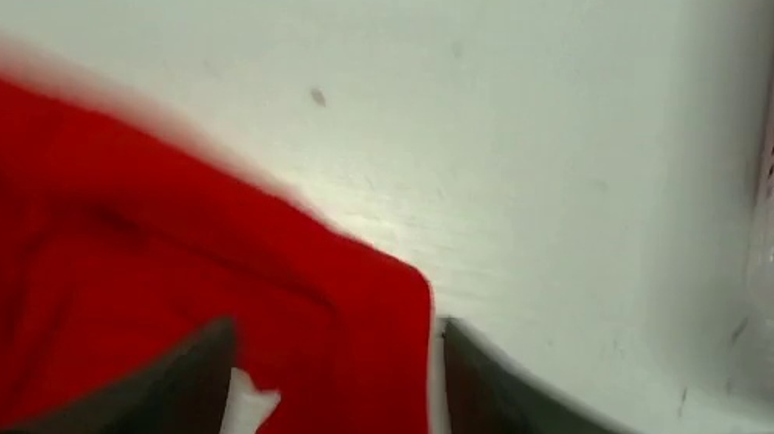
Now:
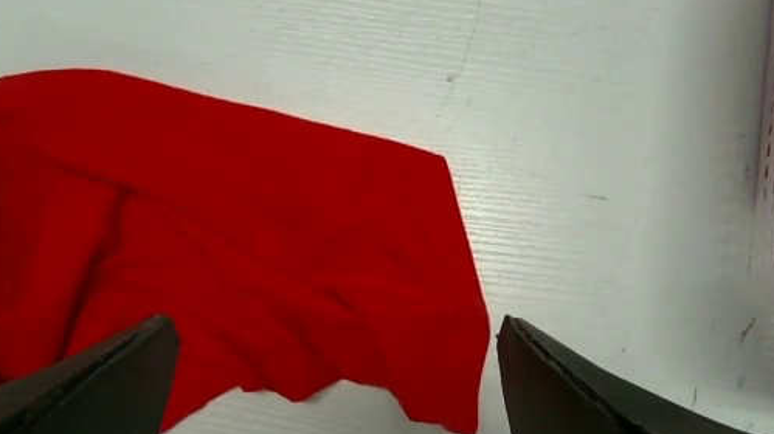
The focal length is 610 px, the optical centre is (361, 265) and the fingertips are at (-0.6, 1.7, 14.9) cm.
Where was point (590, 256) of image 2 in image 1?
[587, 247]
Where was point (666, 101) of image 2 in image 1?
[674, 92]
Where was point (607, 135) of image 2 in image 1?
[613, 123]
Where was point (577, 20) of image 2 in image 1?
[591, 7]
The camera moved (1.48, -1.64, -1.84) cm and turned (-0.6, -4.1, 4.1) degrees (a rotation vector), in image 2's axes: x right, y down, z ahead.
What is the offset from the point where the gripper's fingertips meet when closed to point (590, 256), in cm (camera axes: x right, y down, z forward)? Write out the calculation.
Same point in image 1: (587, 247)
Lens distortion: small
Without the rotation = (587, 247) rotated by (0.6, 4.1, -4.1) degrees = (636, 222)
Parallax in x = 636 - 590 = 46 px
Pixels from centre = 636 - 361 = 275 px
Depth = (focal length * move right - pixels from centre * move ahead) / parallax = (610 * 1.48 - 275 * (-1.84)) / 46 = (902.8 - (-506)) / 46 = 1408.8 / 46 = 30.6 cm
Right of the camera = (x - centre x) * depth / focal length = (590 - 361) * 30.6 / 610 = 11.5 cm
Down from the camera = (y - centre y) * depth / focal length = (256 - 265) * 30.6 / 610 = -0.5 cm
From the fingertips = (right, down, depth) - fingertips = (11.5, -0.5, 30.6) - (-0.6, 1.7, 14.9) = (12.1, -2.2, 15.7) cm
Between the fingers? no
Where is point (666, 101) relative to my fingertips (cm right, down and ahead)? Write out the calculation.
Same point in image 1: (674, 92)
Lens distortion: small
Without the rotation = (674, 92) rotated by (0.6, 4.1, -4.1) degrees = (718, 53)
Parallax in x = 718 - 666 = 52 px
Pixels from centre = 718 - 361 = 357 px
Depth = (focal length * move right - pixels from centre * move ahead) / parallax = (610 * 1.48 - 357 * (-1.84)) / 52 = (902.8 - (-656.88)) / 52 = 1559.68 / 52 = 30.0 cm
Right of the camera = (x - centre x) * depth / focal length = (666 - 361) * 30.0 / 610 = 15.0 cm
Down from the camera = (y - centre y) * depth / focal length = (101 - 265) * 30.0 / 610 = -8.1 cm
From the fingertips = (right, down, depth) - fingertips = (15.0, -8.1, 30.0) - (-0.6, 1.7, 14.9) = (15.6, -9.8, 15.1) cm
Between the fingers? no
